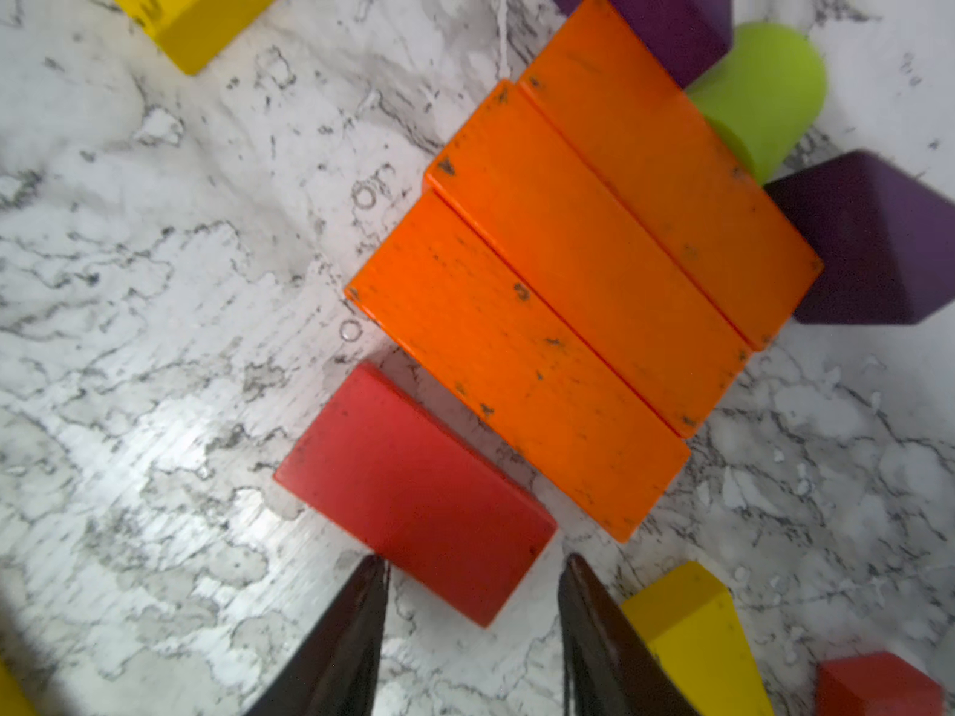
Does the orange bar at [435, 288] appear to the left or to the right of the green stub in the frame?
(A) right
(B) left
B
The location of the green stub at [758, 97]: how do I move the red block at [378, 467] there, using the camera's left/right, up/down and forward/back?
(A) right: 9.0 cm, up: 8.1 cm, forward: 1.0 cm
(B) right: 9.0 cm, down: 8.1 cm, forward: 1.0 cm
(C) left: 9.0 cm, down: 8.1 cm, forward: 1.0 cm
(D) left: 9.0 cm, up: 8.1 cm, forward: 1.0 cm
A
The orange bar remains still. In the picture, must the green stub travel down or up to get to it?
(A) up
(B) down
B
